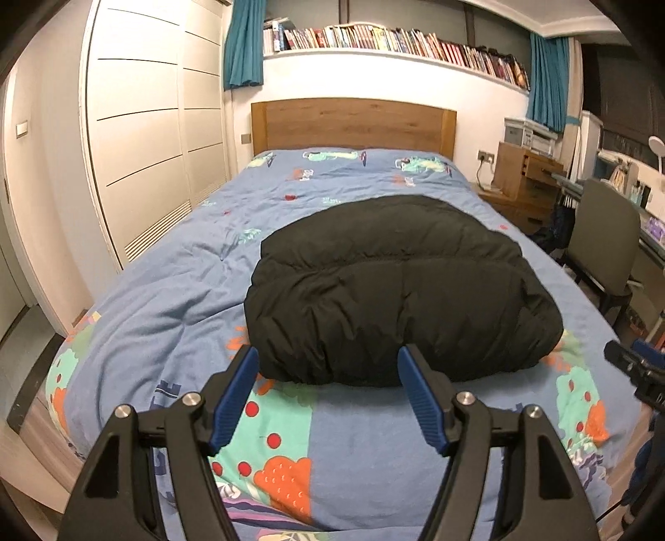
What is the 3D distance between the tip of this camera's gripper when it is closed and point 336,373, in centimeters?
19.2

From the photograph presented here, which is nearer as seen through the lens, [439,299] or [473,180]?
[439,299]

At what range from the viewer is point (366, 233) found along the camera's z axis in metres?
0.364

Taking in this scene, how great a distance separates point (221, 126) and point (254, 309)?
1.958 metres

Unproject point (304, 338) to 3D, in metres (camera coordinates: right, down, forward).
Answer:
(-0.028, 0.069, 0.301)

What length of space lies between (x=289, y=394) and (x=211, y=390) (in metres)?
0.282

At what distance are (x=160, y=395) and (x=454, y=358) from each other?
434 mm

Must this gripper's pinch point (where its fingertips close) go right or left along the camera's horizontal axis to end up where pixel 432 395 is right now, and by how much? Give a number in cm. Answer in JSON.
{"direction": "right", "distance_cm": 3.6}

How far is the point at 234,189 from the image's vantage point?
112.9 cm

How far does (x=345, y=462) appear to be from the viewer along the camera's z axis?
24.9 cm

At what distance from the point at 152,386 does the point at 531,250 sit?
1.117m

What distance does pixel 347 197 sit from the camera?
1007mm

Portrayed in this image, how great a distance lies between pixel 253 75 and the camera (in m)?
1.388

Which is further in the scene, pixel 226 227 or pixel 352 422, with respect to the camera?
pixel 226 227

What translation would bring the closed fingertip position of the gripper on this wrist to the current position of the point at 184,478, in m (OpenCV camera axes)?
(-0.034, 0.013, -0.090)

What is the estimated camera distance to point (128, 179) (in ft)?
2.736

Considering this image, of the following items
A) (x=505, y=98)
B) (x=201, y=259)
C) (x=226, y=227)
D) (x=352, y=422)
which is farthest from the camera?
(x=505, y=98)

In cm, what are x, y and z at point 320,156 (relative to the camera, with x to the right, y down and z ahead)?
(-4.8, -73.0, 137.4)

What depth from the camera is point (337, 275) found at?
0.335 meters

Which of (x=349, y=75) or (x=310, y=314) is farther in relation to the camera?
(x=349, y=75)

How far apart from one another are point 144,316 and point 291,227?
34.1 cm

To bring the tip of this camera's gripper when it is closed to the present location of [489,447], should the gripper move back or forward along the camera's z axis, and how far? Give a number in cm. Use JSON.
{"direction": "back", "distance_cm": 8.1}

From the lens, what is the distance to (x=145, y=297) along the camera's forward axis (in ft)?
1.465

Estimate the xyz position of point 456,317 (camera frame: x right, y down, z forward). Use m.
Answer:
(0.159, 0.046, 0.288)

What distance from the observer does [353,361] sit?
0.296 m

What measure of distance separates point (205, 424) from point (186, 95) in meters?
1.777

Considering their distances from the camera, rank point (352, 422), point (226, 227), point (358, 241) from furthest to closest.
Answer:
point (226, 227), point (358, 241), point (352, 422)
